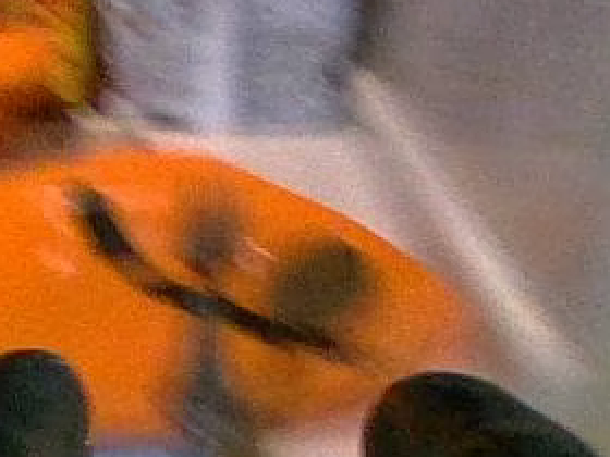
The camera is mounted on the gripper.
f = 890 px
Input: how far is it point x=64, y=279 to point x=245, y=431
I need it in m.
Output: It's about 0.124 meters.
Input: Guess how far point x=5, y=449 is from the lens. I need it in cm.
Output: Estimated at 7.3 centimeters.
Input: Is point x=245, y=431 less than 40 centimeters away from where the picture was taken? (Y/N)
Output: Y
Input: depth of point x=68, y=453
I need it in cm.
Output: It's 8.4 centimeters away.
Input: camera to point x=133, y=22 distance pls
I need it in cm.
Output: Estimated at 51.6 centimeters.
